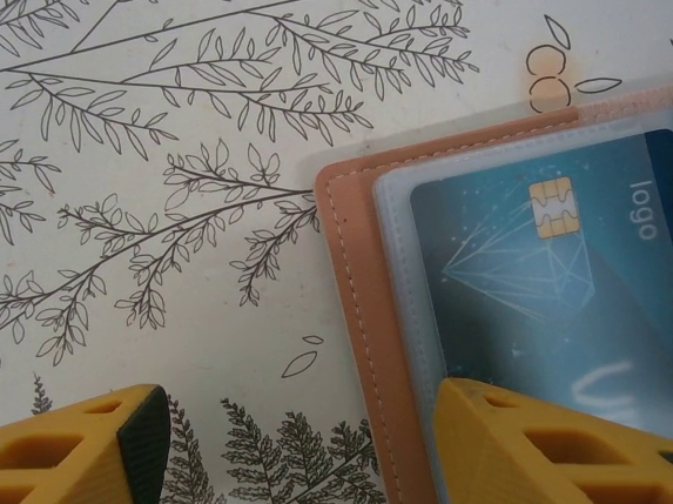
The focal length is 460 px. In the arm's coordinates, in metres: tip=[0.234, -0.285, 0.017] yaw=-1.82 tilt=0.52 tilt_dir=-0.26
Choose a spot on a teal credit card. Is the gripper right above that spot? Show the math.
Teal credit card: at (546, 249)
Going straight down, the gripper lands at: (301, 391)
Offset right in the image ≈ 0.050 m
Offset up in the image ≈ 0.030 m
Image right, in the arm's axes = (cos(yaw), sin(yaw)) = (cos(-1.82), sin(-1.82)) = (-0.247, -0.969)
Image up, in the arm's axes = (-sin(yaw), cos(yaw)) = (0.969, -0.247)
Move = offset right · image right + offset up · image up = 0.050 · (-0.247, -0.969) + 0.030 · (0.969, -0.247) = (0.017, -0.056) m
New position = tip + move = (0.234, -0.285) + (0.017, -0.056) = (0.251, -0.341) m
Distance to move = √(0.017² + (-0.056)²) = 0.059 m
Lined up (within 0.02 m)? 0.059 ≥ 0.02, so no
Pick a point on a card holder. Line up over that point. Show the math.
Card holder: at (345, 182)
Going straight down, the gripper lands at: (301, 391)
Offset right in the image ≈ 0.012 m
Offset up in the image ≈ 0.047 m
Image right, in the arm's axes = (cos(yaw), sin(yaw)) = (cos(-1.82), sin(-1.82)) = (-0.247, -0.969)
Image up, in the arm's axes = (-sin(yaw), cos(yaw)) = (0.969, -0.247)
Move = offset right · image right + offset up · image up = 0.012 · (-0.247, -0.969) + 0.047 · (0.969, -0.247) = (0.043, -0.023) m
New position = tip + move = (0.234, -0.285) + (0.043, -0.023) = (0.277, -0.308) m
Distance to move = √(0.043² + (-0.023)²) = 0.049 m
Lined up before moving (within 0.02 m)? 0.049 ≥ 0.02, so no
